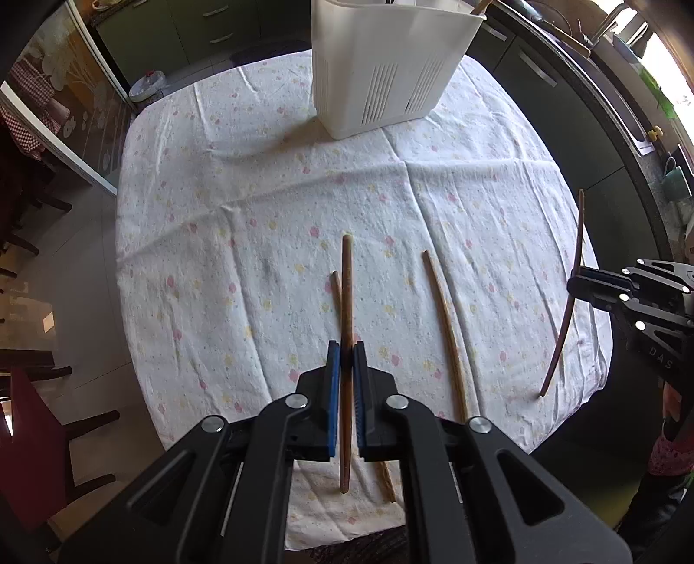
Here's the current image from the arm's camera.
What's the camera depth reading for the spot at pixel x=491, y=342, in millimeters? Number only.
232
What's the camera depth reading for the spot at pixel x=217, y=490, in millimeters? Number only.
42
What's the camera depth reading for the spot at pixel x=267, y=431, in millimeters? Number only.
58
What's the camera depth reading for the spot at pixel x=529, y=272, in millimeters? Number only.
248
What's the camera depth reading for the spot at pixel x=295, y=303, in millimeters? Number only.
223
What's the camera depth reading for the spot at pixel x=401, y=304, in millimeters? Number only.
230
